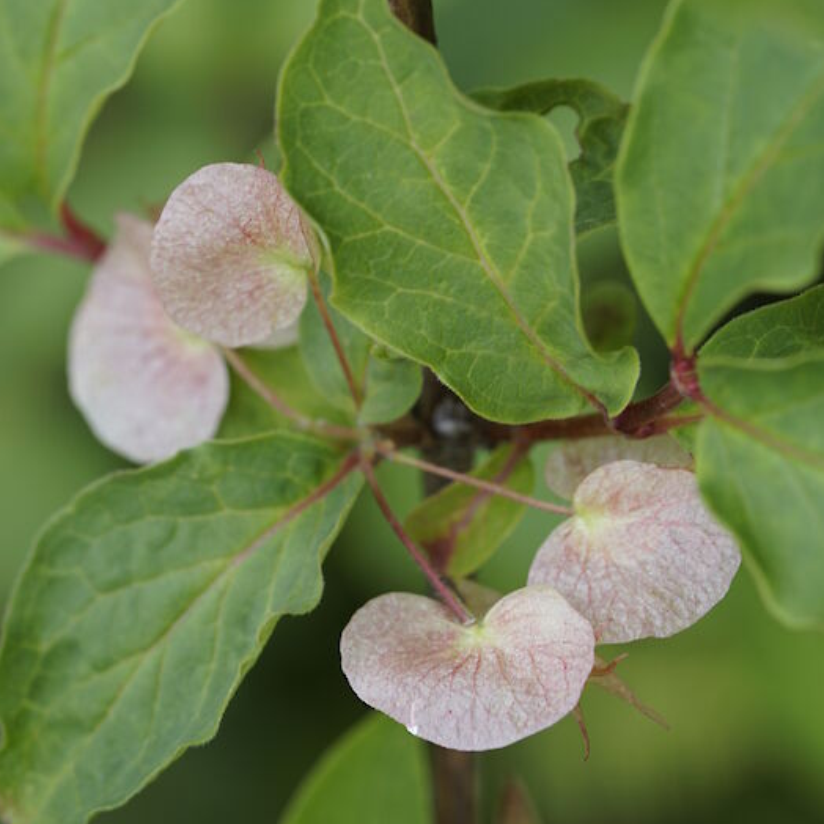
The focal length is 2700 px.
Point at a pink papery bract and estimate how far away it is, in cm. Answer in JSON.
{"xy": [469, 665], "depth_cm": 25.5}
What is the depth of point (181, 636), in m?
0.268
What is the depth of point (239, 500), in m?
0.272
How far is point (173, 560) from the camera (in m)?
0.271
